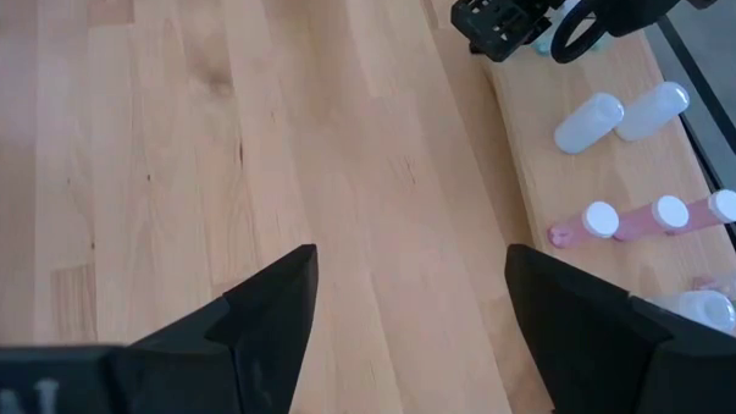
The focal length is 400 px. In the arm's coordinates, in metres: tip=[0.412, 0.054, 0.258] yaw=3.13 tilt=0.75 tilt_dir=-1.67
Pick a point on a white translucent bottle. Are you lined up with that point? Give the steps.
White translucent bottle: pixel (703, 307)
Spot straight below the gripper: (368, 328)
Gap right in the image ~ 0.244 m
Gap up in the image ~ 0.010 m
Image right, in the arm's axes = (cos(yaw), sin(yaw)) = (cos(3.13), sin(3.13)) = (-1.000, 0.012)
Image up, in the arm's axes = (-sin(yaw), cos(yaw)) = (-0.012, -1.000)
Move = gap right * image right + gap up * image up = 0.244 * (-1.000, 0.012) + 0.010 * (-0.012, -1.000) = (-0.244, -0.007) m
New position = tip + move = (0.412, 0.054) + (-0.244, -0.007) = (0.168, 0.047) m
Length of the move = sqrt((-0.244)**2 + (-0.007)**2) = 0.244 m
Lined up (within 0.02 m)? 0.244 >= 0.02, so no
